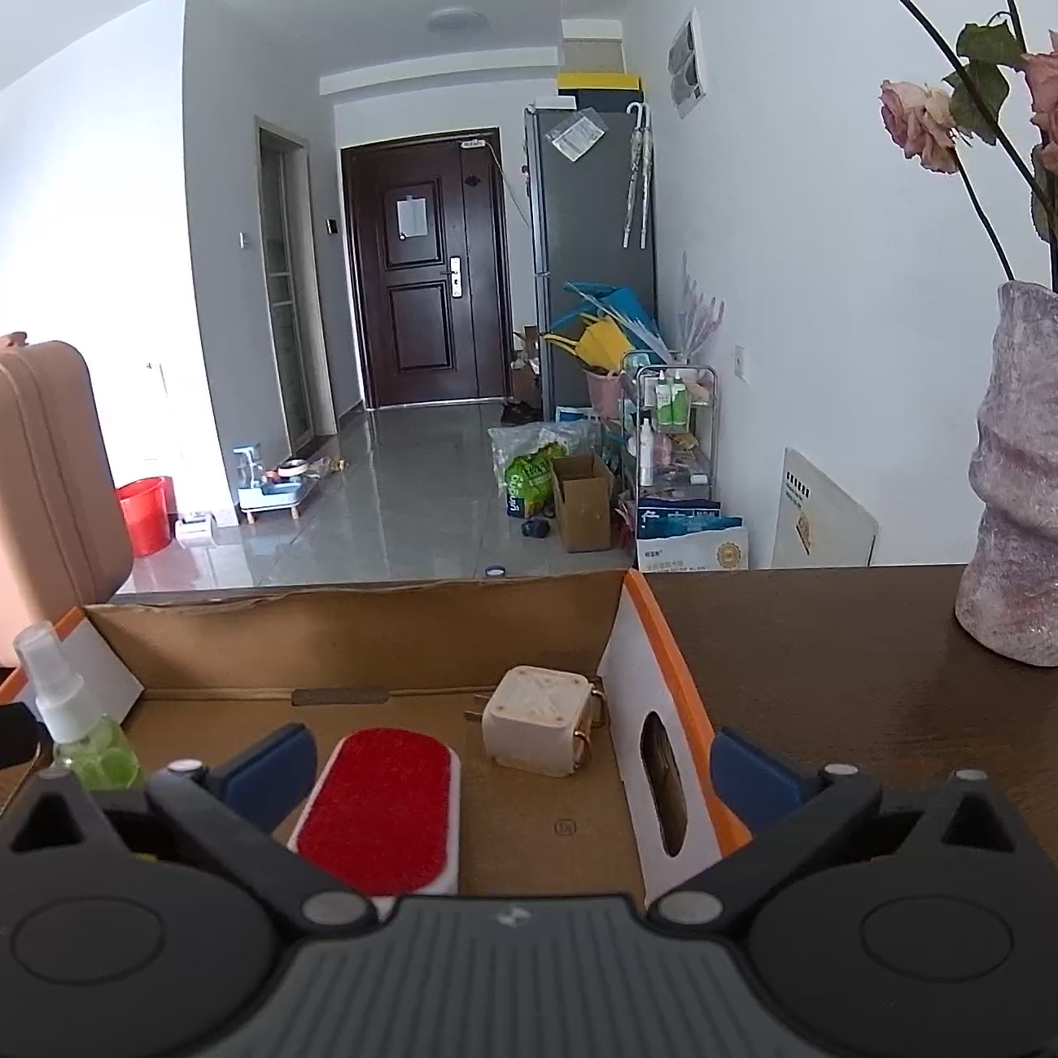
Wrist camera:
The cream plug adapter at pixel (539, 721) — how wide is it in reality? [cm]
4.8

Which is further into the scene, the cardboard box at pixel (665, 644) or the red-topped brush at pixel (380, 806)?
cardboard box

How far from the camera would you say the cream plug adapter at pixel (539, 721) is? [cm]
26.0

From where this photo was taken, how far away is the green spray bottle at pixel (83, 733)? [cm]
17.1

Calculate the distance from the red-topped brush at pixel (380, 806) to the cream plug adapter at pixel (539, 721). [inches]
3.5

